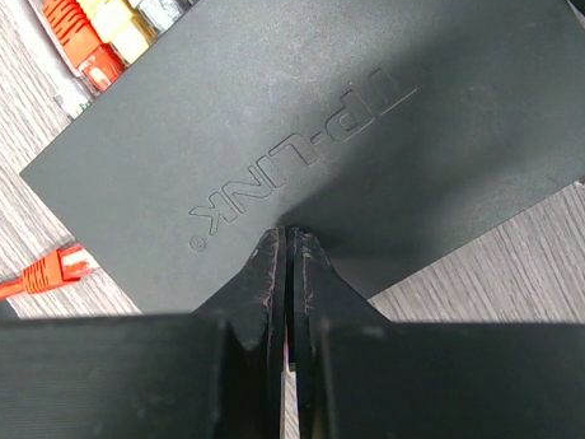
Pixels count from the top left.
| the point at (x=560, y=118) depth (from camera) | 123 millimeters |
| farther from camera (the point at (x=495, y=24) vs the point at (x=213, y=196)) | The point at (x=213, y=196) |
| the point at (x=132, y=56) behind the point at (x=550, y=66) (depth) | 32 millimeters |
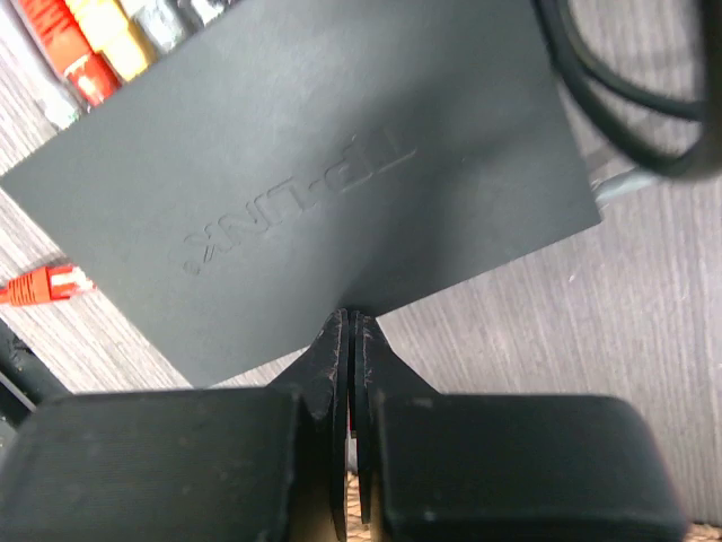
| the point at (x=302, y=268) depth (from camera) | 145 millimeters |
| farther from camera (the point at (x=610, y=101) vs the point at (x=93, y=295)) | The point at (x=93, y=295) |
